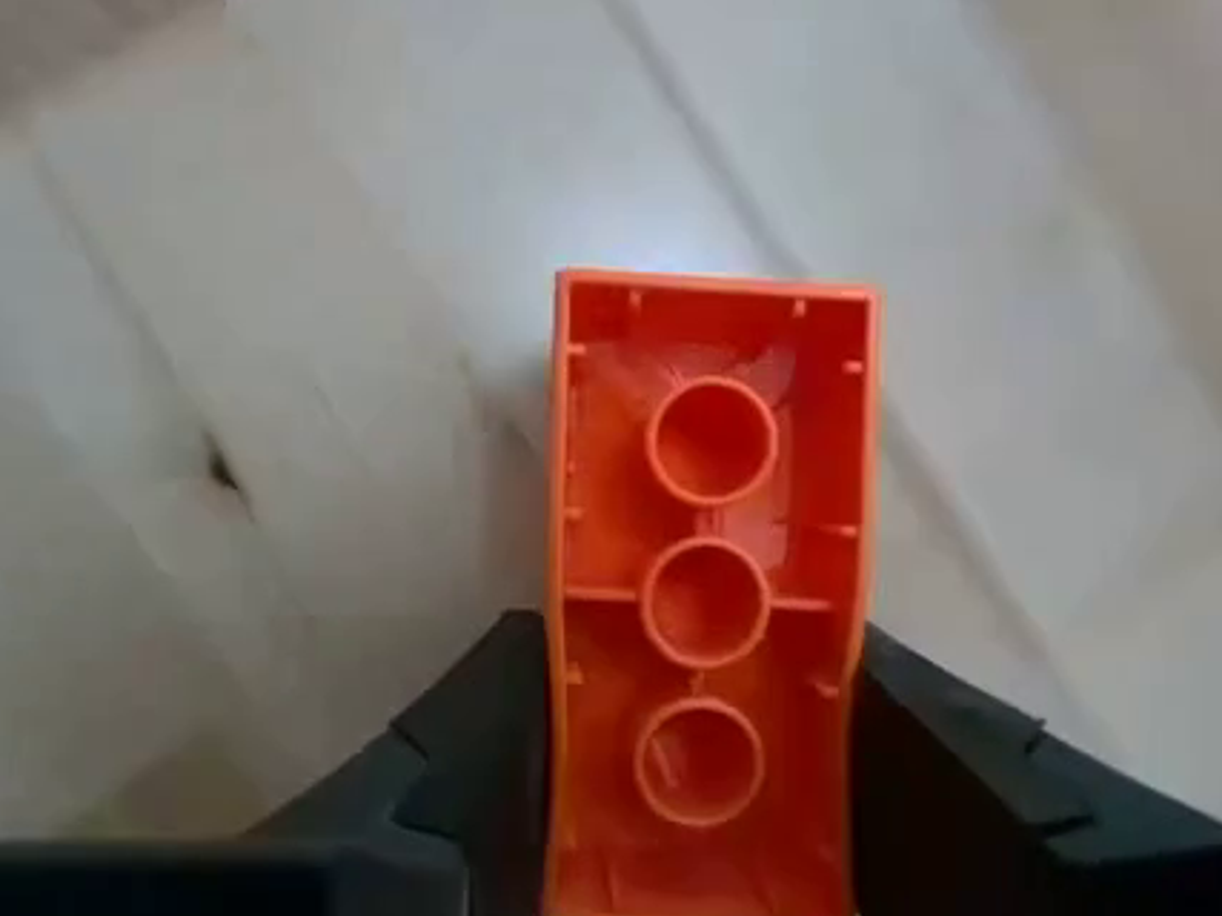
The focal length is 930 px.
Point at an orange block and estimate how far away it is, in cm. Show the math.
Position in the image: (714, 370)
Edge pixels: (551, 597), (863, 607)
Apparent size = √((863 − 551)² + (607 − 597)²) = 312 px
True size ≈ 3.0 cm
Distance from the camera = focal length × true size / apparent size = 930 × 3.0 / 312 = 8.9 cm
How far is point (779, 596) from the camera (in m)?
0.095
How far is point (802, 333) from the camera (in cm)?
9.6
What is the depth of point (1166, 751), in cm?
12.9
